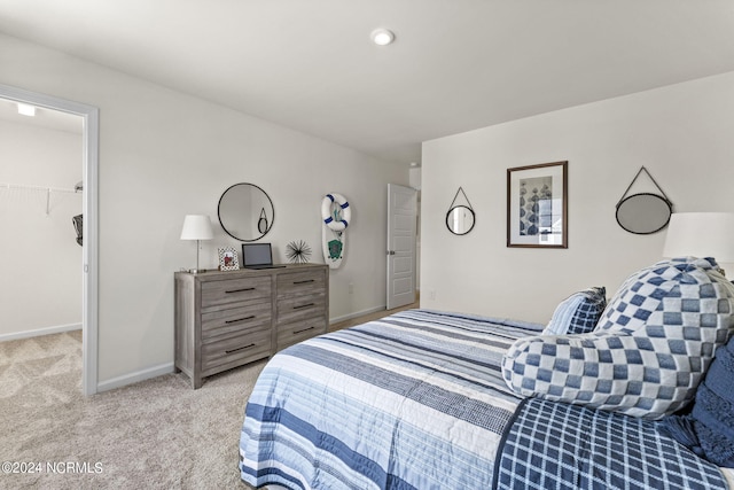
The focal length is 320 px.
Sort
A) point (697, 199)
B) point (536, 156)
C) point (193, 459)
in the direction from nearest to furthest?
1. point (193, 459)
2. point (697, 199)
3. point (536, 156)

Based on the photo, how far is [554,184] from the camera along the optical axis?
3209 millimetres

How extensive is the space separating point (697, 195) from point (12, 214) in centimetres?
667

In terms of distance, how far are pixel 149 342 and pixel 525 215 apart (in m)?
3.73

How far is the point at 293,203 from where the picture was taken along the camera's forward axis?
385cm

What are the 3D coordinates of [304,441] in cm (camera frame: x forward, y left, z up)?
(127, 25, -77)

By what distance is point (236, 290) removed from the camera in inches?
110

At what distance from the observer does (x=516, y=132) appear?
3.44 m

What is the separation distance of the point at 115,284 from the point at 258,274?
1.07 meters

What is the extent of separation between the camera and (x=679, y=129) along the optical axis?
8.64ft

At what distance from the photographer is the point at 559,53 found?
221 centimetres

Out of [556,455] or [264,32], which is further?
[264,32]

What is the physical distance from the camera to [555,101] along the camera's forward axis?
297cm

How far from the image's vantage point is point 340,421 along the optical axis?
1.17 m

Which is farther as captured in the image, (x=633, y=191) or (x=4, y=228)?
(x=4, y=228)

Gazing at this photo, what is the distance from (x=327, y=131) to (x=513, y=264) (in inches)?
103

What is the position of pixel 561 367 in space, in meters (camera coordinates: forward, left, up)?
(0.95, -0.57, -0.36)

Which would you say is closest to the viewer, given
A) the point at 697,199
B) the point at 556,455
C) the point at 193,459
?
the point at 556,455

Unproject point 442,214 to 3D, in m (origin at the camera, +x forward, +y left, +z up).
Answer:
(4.02, -0.93, 0.38)

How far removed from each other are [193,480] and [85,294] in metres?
1.68

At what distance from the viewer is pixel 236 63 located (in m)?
2.39

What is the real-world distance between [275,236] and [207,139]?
120cm

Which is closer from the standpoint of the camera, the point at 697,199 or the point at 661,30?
the point at 661,30
